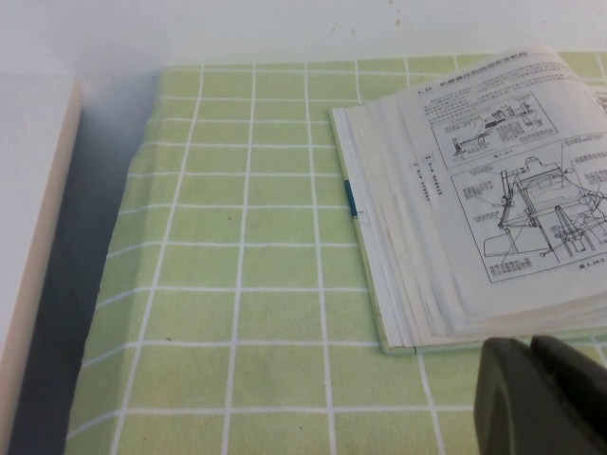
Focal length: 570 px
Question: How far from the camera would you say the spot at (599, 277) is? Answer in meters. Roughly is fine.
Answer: 0.31 m

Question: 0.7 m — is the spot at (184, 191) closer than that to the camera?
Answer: yes

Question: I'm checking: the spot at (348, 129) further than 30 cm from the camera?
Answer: yes

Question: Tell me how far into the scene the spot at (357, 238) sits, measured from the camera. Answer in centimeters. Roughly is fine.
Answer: 40 cm

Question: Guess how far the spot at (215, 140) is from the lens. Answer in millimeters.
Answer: 489 mm

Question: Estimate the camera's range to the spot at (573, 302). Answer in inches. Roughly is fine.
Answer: 12 in

